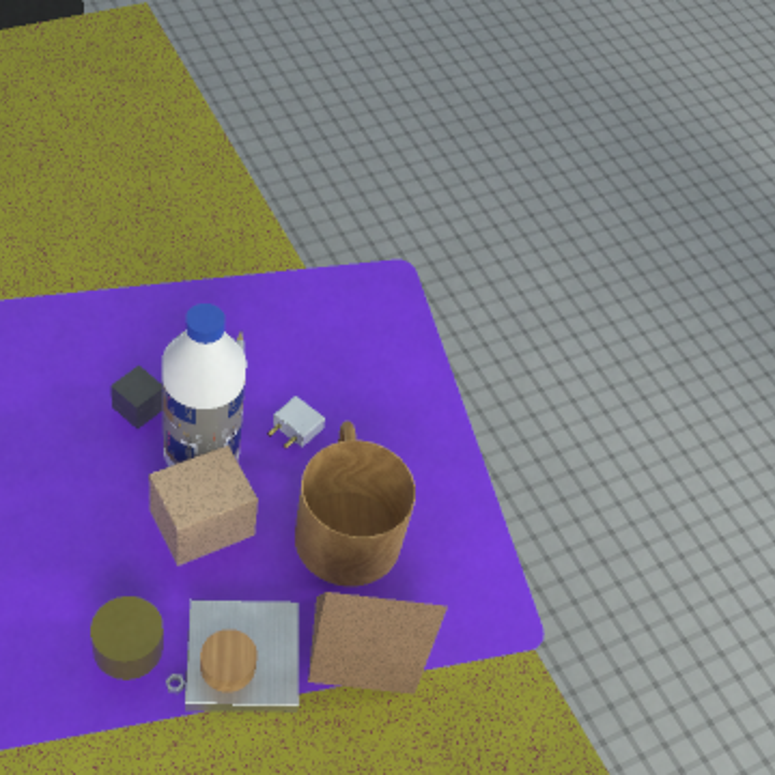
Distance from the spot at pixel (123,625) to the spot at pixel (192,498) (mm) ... 114
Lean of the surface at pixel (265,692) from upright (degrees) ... 89
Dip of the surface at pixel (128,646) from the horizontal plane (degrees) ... 0
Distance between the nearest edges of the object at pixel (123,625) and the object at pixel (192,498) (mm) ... 53
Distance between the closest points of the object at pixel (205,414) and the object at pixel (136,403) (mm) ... 21
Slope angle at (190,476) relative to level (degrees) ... 0
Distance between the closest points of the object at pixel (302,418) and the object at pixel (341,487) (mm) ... 33
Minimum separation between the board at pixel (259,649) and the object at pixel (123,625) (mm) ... 19
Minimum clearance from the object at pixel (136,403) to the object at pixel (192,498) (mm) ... 83
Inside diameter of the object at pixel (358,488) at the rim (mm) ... 90
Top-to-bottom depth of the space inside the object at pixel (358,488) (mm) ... 78
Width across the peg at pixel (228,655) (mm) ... 43
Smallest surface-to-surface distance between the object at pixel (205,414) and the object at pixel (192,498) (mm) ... 7
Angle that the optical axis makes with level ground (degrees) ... 52
